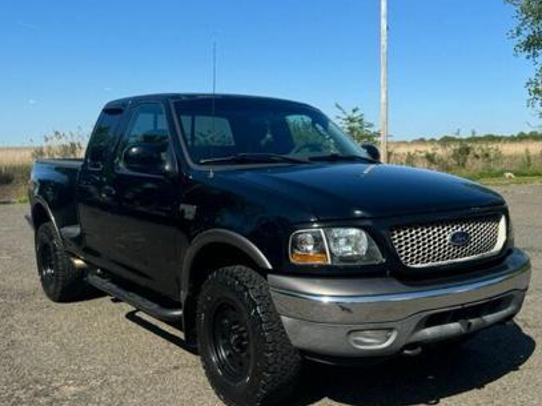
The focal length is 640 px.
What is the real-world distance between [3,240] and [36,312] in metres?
5.33

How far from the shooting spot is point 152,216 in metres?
4.37

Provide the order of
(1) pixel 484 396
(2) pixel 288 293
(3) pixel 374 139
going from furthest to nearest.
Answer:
(3) pixel 374 139 → (1) pixel 484 396 → (2) pixel 288 293

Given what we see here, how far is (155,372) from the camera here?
435 centimetres

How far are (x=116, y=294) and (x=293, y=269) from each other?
2.06 m

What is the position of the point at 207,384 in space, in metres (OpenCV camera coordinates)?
(-0.41, 1.17, 4.09)

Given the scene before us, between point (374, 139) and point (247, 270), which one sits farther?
point (374, 139)

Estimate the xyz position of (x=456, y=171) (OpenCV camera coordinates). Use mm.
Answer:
(8294, -1429, 28334)

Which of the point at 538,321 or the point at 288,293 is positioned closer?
the point at 288,293

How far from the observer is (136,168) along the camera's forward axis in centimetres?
465

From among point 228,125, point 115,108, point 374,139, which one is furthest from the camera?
point 374,139

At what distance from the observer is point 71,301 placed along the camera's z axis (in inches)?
250

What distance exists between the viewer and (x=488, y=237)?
3.72 m

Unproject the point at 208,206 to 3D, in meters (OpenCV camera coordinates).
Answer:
(-0.37, 0.03, 3.77)

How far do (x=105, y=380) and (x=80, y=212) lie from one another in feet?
6.07

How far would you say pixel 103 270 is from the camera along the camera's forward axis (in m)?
5.38

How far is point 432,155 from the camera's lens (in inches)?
1175

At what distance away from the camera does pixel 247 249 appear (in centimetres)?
341

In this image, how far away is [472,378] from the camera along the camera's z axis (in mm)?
4034

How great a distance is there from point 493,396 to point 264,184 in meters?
1.88

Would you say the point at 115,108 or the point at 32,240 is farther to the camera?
the point at 32,240

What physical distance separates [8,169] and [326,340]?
23692 millimetres

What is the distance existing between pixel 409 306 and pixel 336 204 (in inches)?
25.4
